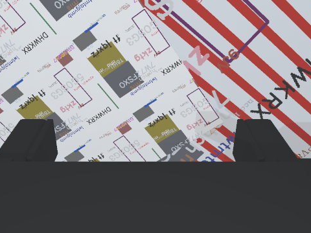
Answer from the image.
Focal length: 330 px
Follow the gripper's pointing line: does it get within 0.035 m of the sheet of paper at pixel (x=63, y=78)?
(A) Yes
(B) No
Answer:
B
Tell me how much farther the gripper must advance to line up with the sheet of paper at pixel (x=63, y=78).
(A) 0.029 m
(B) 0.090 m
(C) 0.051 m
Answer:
B
